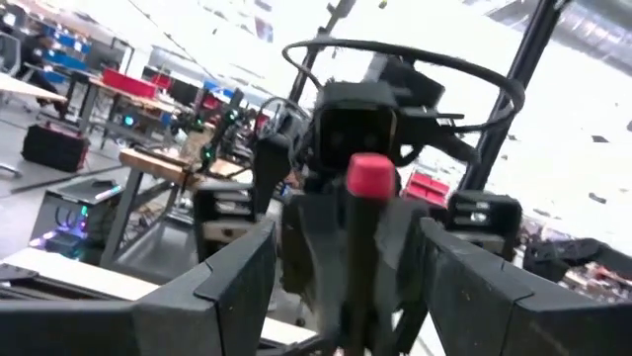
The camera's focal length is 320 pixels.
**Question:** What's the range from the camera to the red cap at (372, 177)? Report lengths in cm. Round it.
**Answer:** Roughly 10 centimeters.

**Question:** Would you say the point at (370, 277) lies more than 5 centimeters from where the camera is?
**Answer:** Yes.

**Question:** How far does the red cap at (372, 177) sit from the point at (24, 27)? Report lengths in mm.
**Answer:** Roughly 5947 millimeters.

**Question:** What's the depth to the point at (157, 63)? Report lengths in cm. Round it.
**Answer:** Roughly 464 centimeters.

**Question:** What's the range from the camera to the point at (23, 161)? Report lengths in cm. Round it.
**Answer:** Roughly 329 centimeters.

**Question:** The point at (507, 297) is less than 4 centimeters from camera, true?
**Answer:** No.

